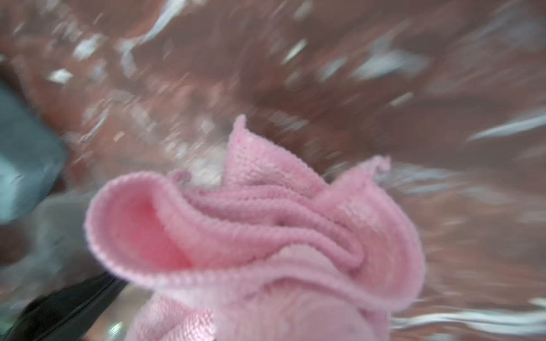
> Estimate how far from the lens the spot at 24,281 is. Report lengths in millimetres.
223 millimetres
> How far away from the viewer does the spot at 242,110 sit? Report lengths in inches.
4.4 inches
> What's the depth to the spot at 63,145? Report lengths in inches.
5.5 inches
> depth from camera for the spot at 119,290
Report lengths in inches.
5.2 inches
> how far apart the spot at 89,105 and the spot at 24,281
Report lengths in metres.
0.244 metres
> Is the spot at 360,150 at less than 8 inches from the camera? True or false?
true
